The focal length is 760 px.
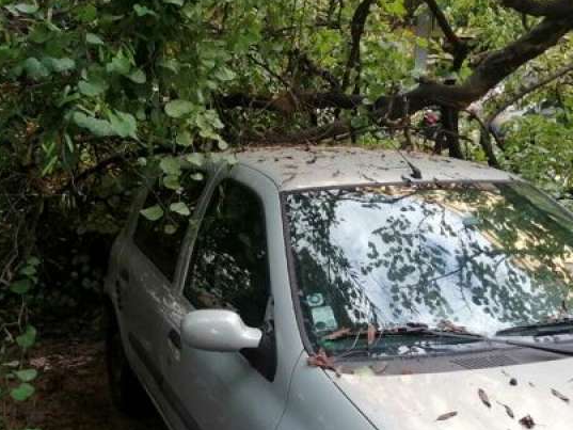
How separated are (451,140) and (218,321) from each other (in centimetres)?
339

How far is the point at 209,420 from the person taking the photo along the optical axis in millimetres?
2836

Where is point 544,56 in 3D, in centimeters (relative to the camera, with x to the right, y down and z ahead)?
(206, -127, 616)

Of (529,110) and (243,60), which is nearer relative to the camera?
(243,60)

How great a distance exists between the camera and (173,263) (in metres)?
3.55

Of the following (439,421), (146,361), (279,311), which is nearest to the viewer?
(439,421)

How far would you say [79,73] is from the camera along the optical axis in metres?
2.72

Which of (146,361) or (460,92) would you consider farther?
(460,92)

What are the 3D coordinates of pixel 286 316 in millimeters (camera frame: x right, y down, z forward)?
(0, 334, 2521)

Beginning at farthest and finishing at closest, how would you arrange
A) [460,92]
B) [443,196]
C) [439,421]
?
[460,92]
[443,196]
[439,421]

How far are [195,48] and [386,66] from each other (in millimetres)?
2454

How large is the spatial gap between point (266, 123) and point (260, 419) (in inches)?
108

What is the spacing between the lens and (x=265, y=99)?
483 centimetres

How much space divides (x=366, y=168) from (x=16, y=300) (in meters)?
2.96

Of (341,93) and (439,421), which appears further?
(341,93)

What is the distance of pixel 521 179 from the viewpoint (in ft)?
11.5

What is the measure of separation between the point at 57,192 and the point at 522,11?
2.98 metres

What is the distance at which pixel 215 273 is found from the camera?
10.4 ft

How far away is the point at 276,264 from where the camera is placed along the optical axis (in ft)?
8.86

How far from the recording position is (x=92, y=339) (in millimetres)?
5861

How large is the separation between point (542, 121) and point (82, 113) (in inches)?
155

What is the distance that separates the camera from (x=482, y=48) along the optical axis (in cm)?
647

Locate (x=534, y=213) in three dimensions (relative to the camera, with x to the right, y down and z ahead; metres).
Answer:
(1.03, 0.00, 3.20)
